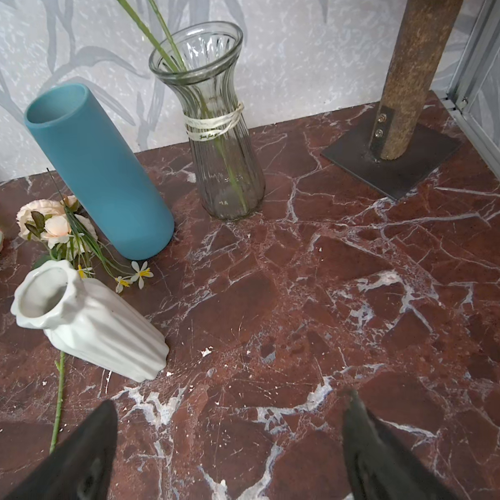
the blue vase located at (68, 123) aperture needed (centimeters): 8.1
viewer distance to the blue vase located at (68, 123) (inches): 10.6
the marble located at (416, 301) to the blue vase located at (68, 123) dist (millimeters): 411
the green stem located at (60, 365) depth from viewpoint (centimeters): 36.6
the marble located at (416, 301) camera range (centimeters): 32.5
